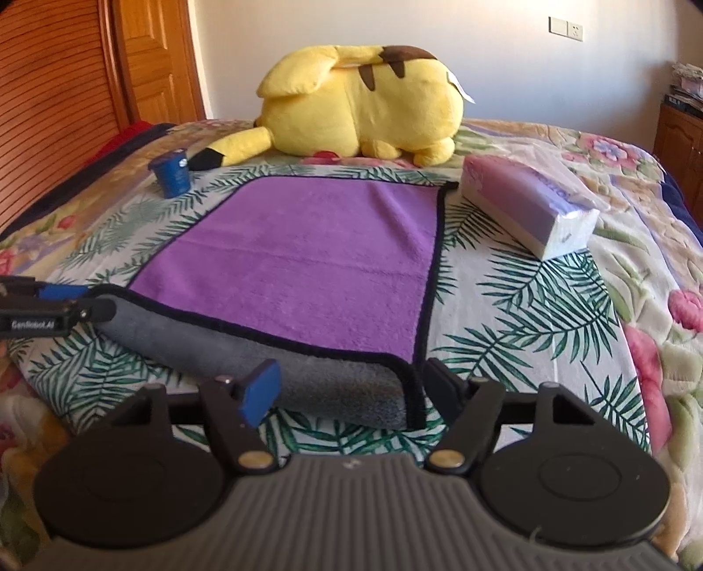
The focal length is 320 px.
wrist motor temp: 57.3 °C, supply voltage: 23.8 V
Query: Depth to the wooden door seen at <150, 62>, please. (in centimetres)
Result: 106.5 centimeters
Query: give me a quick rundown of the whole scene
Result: A bed with floral bedding and a leaf-print sheet has a purple cloth spread on it, its near edge folded over to show a grey underside. A large yellow plush toy sits at the back, with a small blue container on the left and a pink and purple plastic-wrapped pack on the right. Black gripper hardware shows at the bottom and left edge, and there's a plain wall and brown woodwork behind.
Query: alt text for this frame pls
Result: A purple and grey cloth with black edging lies on a leaf-print sheet on a bed, with a yellow plush toy behind it and gripper parts in the foreground.
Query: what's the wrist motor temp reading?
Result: The wrist motor temperature is 57.3 °C.
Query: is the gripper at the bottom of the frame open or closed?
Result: It's open, with a clear gap between its two sides.
